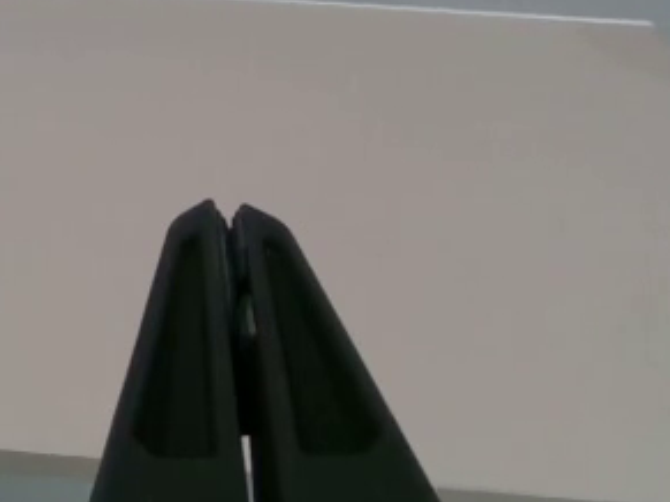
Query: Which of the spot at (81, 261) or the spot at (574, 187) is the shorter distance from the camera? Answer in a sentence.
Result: The closer one is the spot at (81, 261).
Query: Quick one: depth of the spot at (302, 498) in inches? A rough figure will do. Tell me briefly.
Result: Roughly 3 inches from the viewpoint.
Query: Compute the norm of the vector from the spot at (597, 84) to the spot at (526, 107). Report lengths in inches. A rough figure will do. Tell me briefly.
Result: Somewhere around 3 inches.
